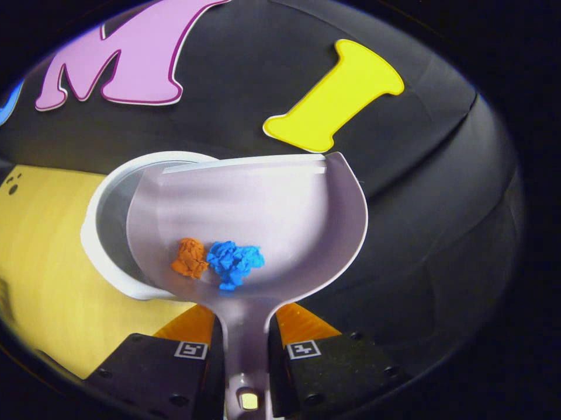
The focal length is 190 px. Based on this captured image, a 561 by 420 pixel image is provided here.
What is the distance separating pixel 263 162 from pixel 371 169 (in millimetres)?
406

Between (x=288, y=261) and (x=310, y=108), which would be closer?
(x=288, y=261)

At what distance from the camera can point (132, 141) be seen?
0.800 ft

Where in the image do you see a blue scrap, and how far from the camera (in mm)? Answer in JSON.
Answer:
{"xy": [232, 263], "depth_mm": 141}

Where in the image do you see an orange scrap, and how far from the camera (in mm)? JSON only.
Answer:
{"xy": [190, 258], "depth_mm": 137}

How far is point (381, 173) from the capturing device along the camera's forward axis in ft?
1.569

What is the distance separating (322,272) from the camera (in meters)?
0.133

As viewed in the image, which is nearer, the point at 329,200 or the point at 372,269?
the point at 329,200

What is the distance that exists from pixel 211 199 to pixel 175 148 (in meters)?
0.230

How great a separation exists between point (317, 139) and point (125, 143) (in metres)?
0.381

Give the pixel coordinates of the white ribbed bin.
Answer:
(103, 233)

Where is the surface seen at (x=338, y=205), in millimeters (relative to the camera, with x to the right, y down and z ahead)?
(54, -5, 166)

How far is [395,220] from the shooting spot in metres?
0.523

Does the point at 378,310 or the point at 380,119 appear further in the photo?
the point at 378,310

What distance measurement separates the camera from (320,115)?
295 millimetres

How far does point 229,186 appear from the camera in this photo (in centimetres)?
16.7

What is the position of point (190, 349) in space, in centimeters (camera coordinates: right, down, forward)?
(-3.5, 7.1, 5.3)

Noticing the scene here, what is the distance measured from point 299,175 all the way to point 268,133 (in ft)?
0.651

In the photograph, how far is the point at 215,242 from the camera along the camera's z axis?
14.8cm

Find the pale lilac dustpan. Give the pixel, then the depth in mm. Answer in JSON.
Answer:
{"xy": [249, 216], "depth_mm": 163}

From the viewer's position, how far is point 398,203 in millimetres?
514
